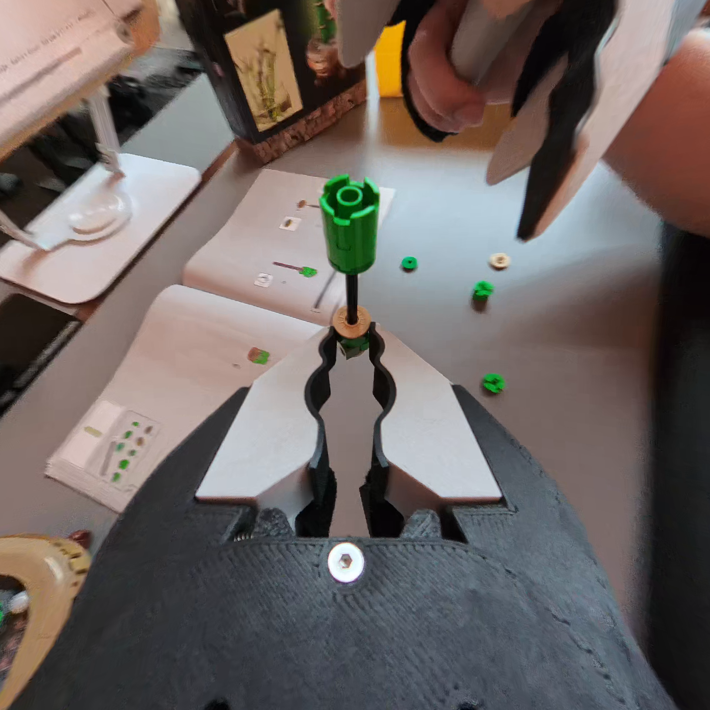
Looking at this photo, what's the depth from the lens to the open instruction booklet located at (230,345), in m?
approximately 0.269 m

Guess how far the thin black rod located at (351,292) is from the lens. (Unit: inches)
approximately 4.5 in

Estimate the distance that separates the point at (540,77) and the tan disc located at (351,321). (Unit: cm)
approximately 11.8 cm

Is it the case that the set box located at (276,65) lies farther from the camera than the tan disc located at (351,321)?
yes

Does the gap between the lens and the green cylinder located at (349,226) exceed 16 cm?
no

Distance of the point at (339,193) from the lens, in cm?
approximately 7.6 cm

